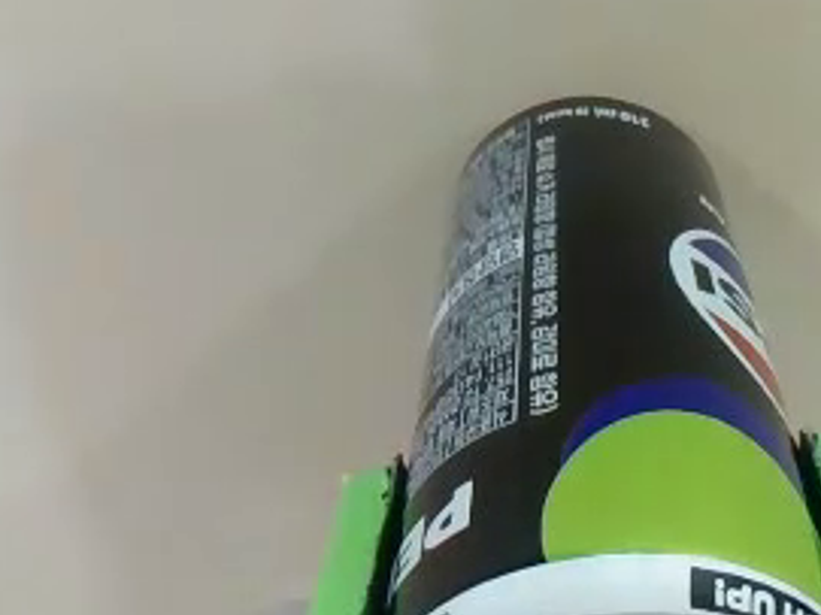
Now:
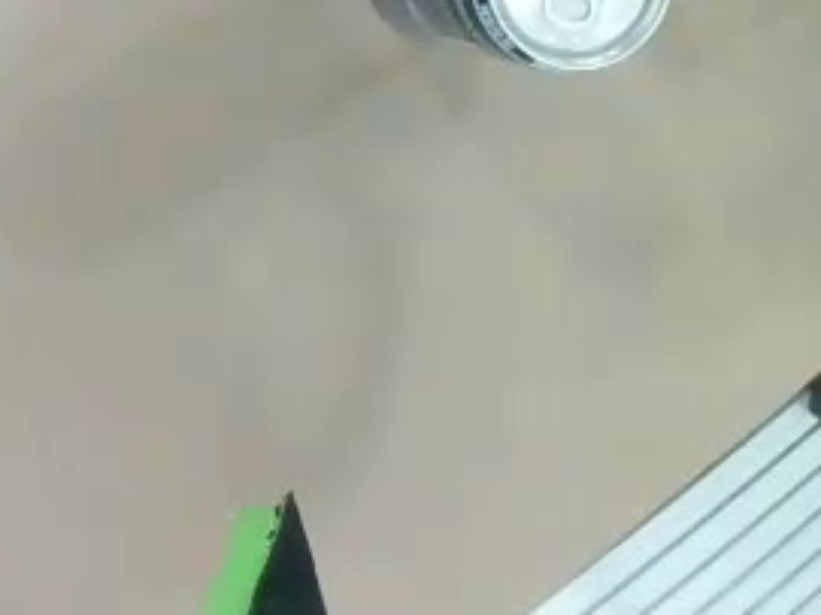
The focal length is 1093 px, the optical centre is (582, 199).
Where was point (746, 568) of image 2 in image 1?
out of view
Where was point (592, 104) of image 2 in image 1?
hidden
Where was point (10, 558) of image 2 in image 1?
out of view
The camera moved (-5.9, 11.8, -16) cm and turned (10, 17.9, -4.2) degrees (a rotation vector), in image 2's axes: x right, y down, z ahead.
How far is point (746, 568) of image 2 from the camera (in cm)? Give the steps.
Match in image 1: out of view, so can't triangulate
Depth by eye ≈ 65.1 cm
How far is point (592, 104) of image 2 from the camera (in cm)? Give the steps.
Match in image 1: hidden, so can't triangulate
Depth by eye ≈ 40.3 cm
